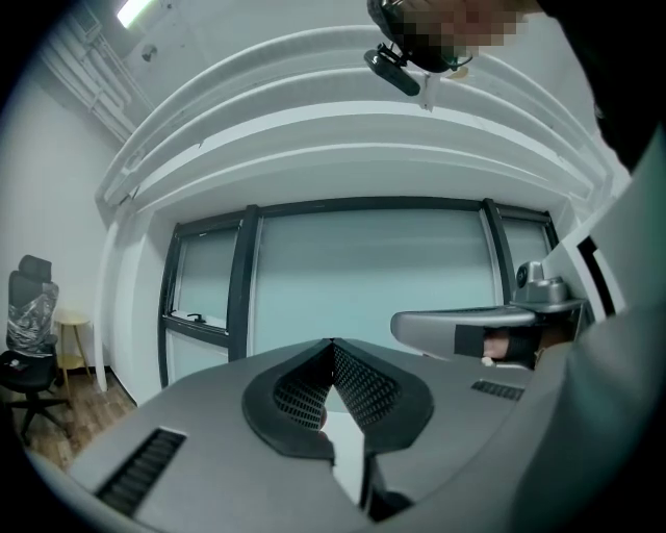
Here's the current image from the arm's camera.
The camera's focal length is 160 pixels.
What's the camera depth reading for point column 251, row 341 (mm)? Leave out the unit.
850
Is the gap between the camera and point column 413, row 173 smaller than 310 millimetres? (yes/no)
No.
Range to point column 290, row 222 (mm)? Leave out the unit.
1025
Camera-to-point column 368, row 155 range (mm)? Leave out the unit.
663
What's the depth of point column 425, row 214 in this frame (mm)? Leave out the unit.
911
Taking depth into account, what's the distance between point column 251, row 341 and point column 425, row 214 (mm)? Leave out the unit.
1362
